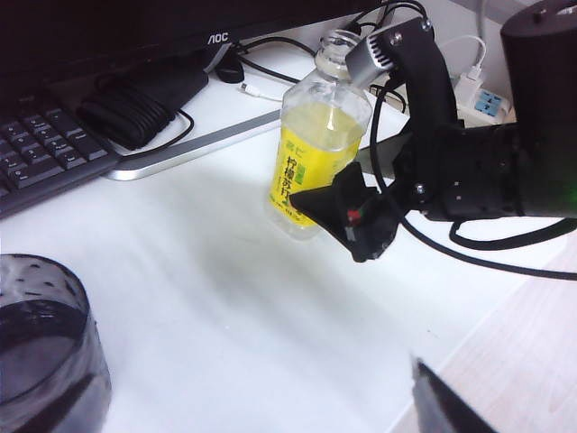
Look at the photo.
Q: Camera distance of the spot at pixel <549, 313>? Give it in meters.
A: Around 0.436 m.
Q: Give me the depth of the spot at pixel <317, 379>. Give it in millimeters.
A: I'd estimate 287 mm.
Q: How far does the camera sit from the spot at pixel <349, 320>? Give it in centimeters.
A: Estimated at 32.4 cm.
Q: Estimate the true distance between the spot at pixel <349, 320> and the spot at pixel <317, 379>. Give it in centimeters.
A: About 5.6 cm.
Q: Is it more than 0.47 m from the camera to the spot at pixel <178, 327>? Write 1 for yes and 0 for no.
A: 0
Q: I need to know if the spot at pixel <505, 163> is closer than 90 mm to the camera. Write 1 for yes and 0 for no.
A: 0
